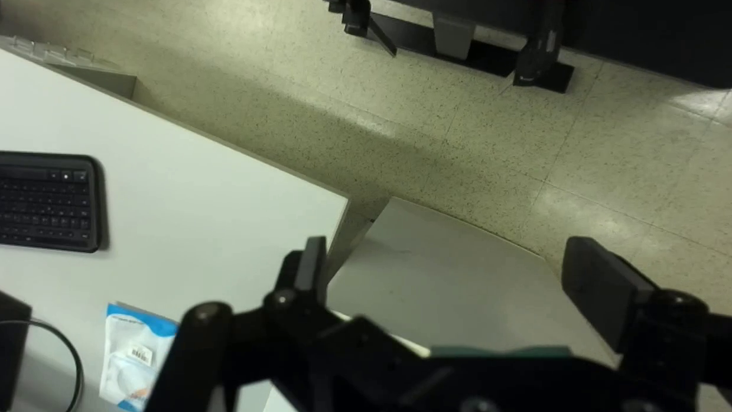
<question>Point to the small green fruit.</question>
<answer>not visible</answer>
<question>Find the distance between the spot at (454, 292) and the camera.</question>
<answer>0.71 m</answer>
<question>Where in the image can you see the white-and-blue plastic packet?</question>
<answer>(133, 359)</answer>
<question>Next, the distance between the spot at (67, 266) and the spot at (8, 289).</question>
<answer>0.14 m</answer>
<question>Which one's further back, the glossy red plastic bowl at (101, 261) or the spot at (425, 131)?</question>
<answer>not in view</answer>
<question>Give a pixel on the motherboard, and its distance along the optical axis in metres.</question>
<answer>not visible</answer>
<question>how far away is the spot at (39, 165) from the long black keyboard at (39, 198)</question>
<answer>0.05 m</answer>
